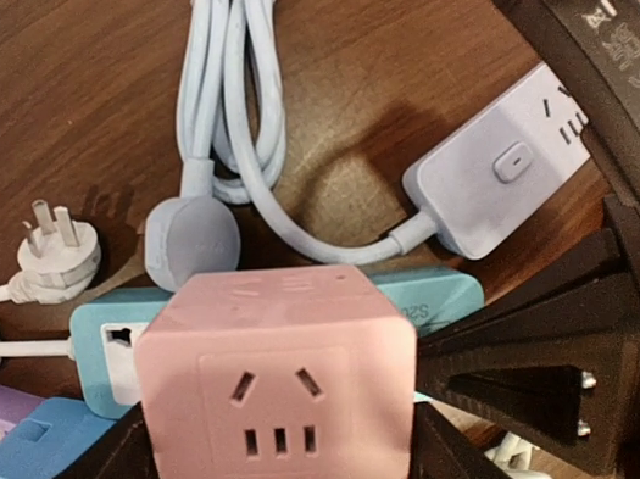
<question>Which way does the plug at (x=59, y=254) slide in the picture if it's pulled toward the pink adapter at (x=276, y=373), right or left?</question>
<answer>right</answer>
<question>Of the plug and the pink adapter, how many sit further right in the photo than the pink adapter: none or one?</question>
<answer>none</answer>
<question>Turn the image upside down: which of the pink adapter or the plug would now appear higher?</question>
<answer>the pink adapter</answer>
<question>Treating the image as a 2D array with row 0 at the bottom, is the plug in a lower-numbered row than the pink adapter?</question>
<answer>no</answer>
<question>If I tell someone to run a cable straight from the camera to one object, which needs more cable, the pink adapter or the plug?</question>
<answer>the plug</answer>
